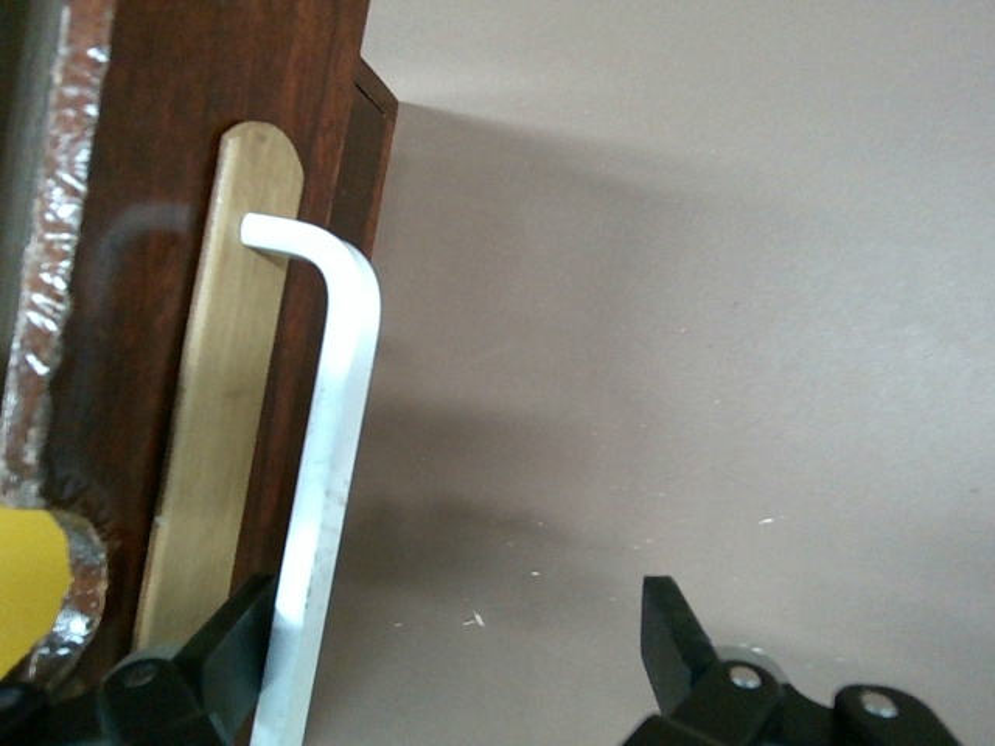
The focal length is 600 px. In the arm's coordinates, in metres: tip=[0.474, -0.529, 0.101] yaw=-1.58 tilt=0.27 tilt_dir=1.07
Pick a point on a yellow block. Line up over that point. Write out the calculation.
Yellow block: at (36, 578)
Spot straight below the gripper: (536, 526)
Gap right in the picture ≈ -0.063 m
Gap up in the picture ≈ 0.024 m (as if seen from straight overhead; perspective puts the point's pixel below the landing spot)
Picture right, in the arm's axes = (cos(yaw), sin(yaw)) = (cos(-1.58), sin(-1.58)) = (-0.009, -1.000)
Picture up, in the arm's axes = (-sin(yaw), cos(yaw)) = (1.000, -0.009)
Move = gap right · picture right + gap up · picture up = -0.063 · (-0.009, -1.000) + 0.024 · (1.000, -0.009) = (0.025, 0.063) m
Goal = tip + move = (0.474, -0.529) + (0.025, 0.063) = (0.499, -0.466) m
Length of the move = √(0.025² + 0.063²) = 0.068 m
Already lined up (within 0.02 m)? 0.068 ≥ 0.02, so no
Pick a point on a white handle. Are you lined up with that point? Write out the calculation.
White handle: at (350, 325)
Spot straight below the gripper: (536, 526)
Gap right in the picture ≈ -0.011 m
Gap up in the picture ≈ 0.073 m
Picture right, in the arm's axes = (cos(yaw), sin(yaw)) = (cos(-1.58), sin(-1.58)) = (-0.009, -1.000)
Picture up, in the arm's axes = (-sin(yaw), cos(yaw)) = (1.000, -0.009)
Move = gap right · picture right + gap up · picture up = -0.011 · (-0.009, -1.000) + 0.073 · (1.000, -0.009) = (0.073, 0.010) m
Goal = tip + move = (0.474, -0.529) + (0.073, 0.010) = (0.547, -0.519) m
Length of the move = √(0.073² + 0.010²) = 0.074 m
Lined up (within 0.02 m)? 0.074 ≥ 0.02, so no
